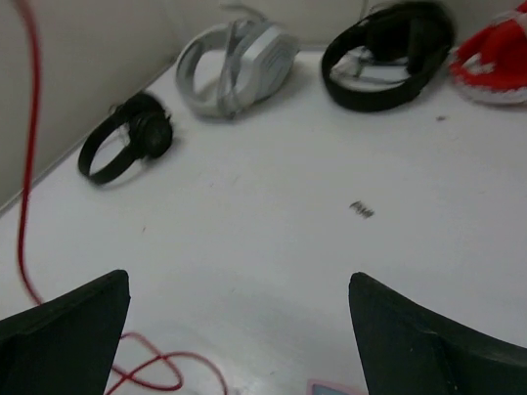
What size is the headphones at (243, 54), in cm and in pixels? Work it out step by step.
Physical size ~ 17.3 cm
Edge pixels: (194, 112), (271, 22)
Size in pixels = sqrt((271 - 194)**2 + (112 - 22)**2) = 118 px
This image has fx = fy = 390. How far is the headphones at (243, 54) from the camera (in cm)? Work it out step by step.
Distance from the camera = focal length * physical size / size in pixels = 390 * 17.3 / 118 = 57.2 cm
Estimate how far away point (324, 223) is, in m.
0.415
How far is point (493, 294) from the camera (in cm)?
31.1
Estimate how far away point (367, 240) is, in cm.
38.4
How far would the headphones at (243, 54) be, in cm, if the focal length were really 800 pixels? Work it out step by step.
Distance from the camera = focal length * physical size / size in pixels = 800 * 17.3 / 118 = 117.3 cm
